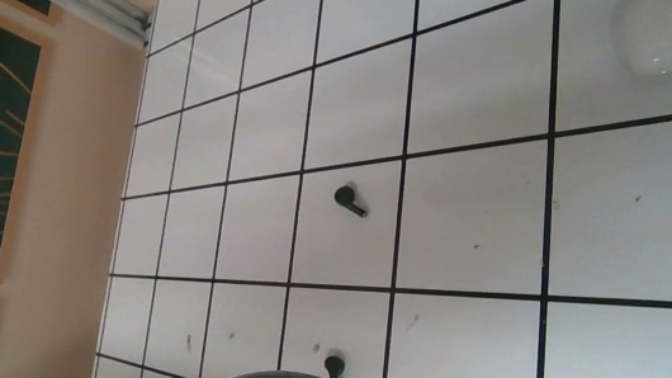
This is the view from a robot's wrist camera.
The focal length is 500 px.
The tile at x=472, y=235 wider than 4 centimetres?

yes

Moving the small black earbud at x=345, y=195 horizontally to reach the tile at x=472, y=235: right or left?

right

